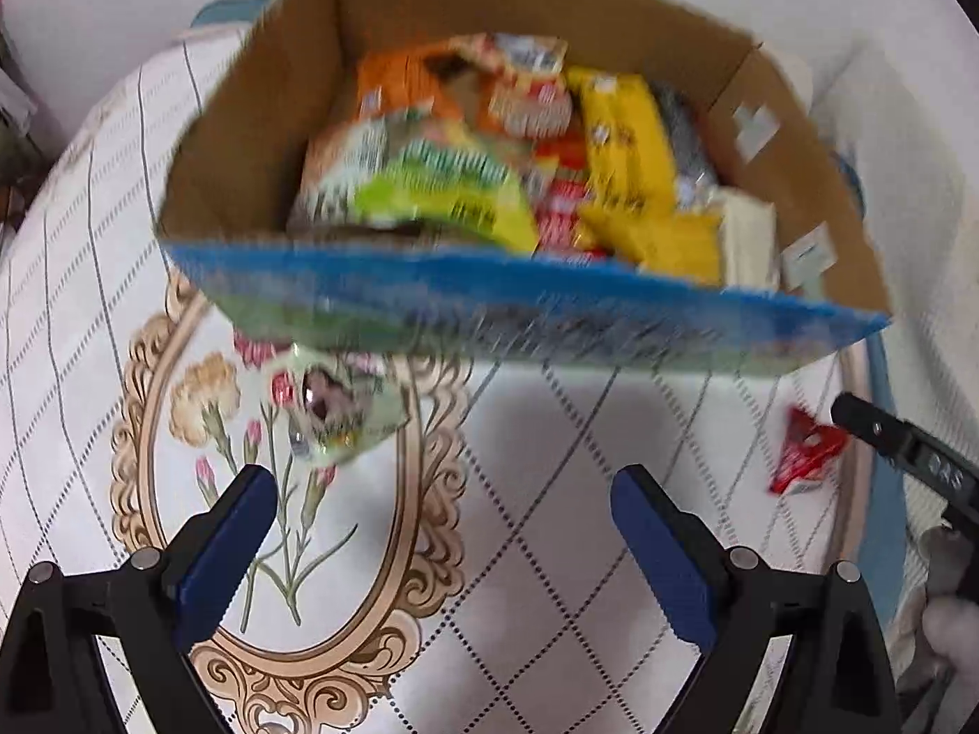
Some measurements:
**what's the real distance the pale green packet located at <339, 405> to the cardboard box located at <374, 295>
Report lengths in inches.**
3.1

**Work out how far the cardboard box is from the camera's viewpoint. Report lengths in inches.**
5.5

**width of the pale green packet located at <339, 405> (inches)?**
2.2

